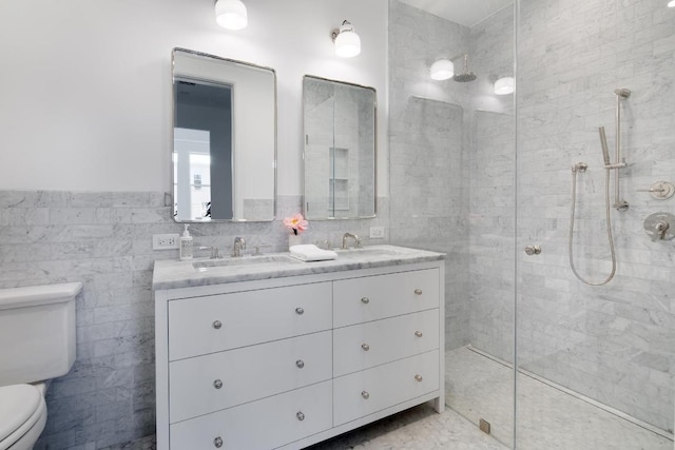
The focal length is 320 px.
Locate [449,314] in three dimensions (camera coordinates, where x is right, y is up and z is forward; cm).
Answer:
(80, -64, 229)

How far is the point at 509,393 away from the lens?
1.85 meters

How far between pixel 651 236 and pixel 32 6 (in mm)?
3256

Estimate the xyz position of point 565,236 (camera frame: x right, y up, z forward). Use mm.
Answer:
(1386, -70, 1954)

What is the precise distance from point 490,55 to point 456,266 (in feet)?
4.56

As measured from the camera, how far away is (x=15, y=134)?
154 cm

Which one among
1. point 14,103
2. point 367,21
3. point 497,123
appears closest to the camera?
point 14,103

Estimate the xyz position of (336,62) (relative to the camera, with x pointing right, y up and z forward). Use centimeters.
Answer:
(0, 117, 233)

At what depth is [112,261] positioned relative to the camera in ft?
5.64

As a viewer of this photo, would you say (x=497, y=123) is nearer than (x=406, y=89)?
Yes

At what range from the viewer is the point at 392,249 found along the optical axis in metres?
2.34

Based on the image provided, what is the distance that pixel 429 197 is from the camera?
2.45m

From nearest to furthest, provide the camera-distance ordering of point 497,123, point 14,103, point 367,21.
point 14,103
point 497,123
point 367,21

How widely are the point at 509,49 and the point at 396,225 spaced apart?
1.35 meters

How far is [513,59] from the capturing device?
1.91 metres

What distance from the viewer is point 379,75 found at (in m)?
2.51

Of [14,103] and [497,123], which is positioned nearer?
[14,103]

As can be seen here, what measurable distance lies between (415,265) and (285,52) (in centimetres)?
161

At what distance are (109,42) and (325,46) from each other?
50.9 inches

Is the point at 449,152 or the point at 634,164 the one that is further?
the point at 449,152

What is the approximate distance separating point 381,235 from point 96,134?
1902 millimetres

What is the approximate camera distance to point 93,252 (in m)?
1.68

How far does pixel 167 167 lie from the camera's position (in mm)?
1826
